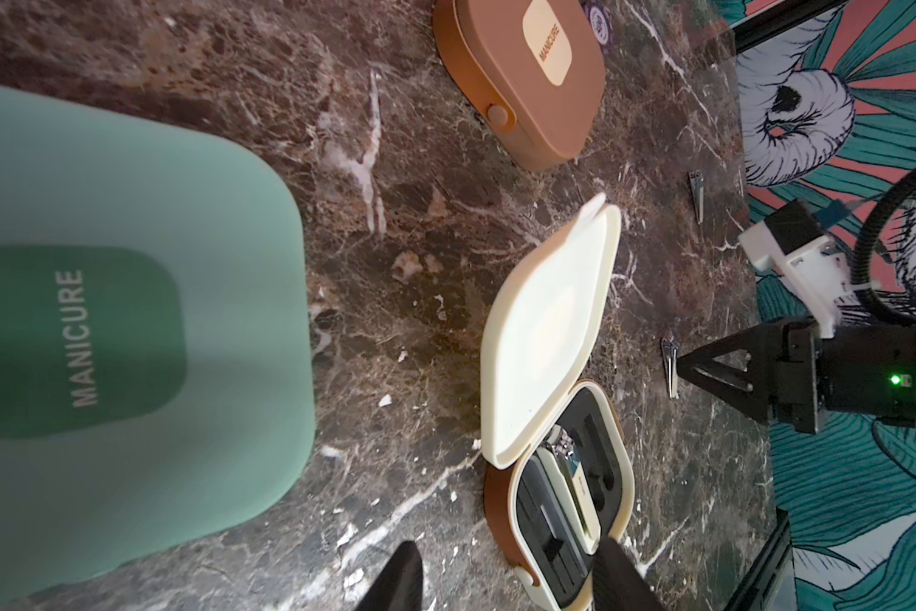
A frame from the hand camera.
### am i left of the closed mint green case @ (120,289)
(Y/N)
N

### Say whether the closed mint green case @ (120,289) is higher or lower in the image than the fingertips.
higher

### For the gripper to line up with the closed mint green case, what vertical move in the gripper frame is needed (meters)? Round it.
0.05 m up

